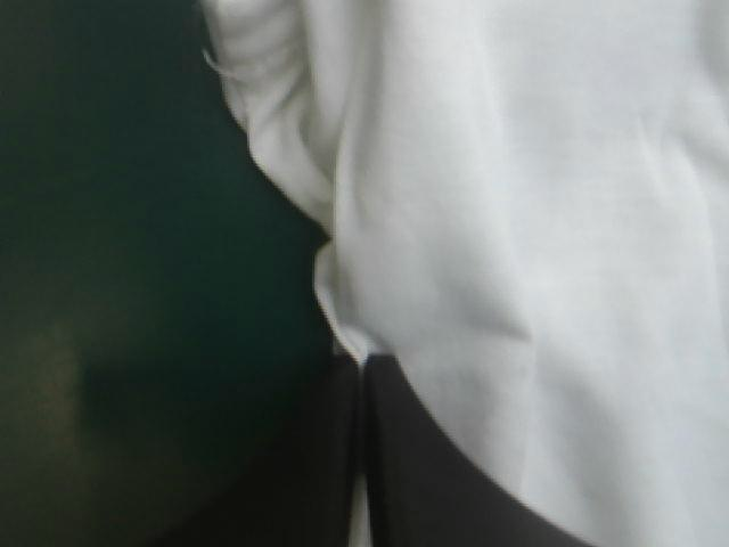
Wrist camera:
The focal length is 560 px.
Prompt: How far is the surface at <451, 106> from where the picture was taken? Use a full sentence.
Response: Looking through the camera, the surface at <451, 106> is about 11.4 centimetres away.

Prompt: What is the distance between the camera and the surface at <613, 149>? Use a full sentence.
Response: The camera sees the surface at <613, 149> at a depth of 12.7 centimetres.

Prompt: Along the viewing direction, how far away is the surface at <251, 43>? Use a full sentence.
Response: The camera is separated from the surface at <251, 43> by 11.3 centimetres.

Prompt: Is the surface at <178, 68> at less than 20 centimetres from the camera?
Response: Yes

Prompt: What's the range from the camera to the surface at <352, 475>? Use a full sentence.
Response: The distance from the camera to the surface at <352, 475> is 9.7 centimetres.

Prompt: If I'm looking through this camera, how far away is the surface at <105, 397>? Use a full sentence.
Response: The surface at <105, 397> lies at roughly 11.7 centimetres from the camera.

Prompt: How far into the scene is the surface at <292, 97>, counting from the camera? Use a full sentence.
Response: From where the picture was taken, the surface at <292, 97> is about 11.6 centimetres away.

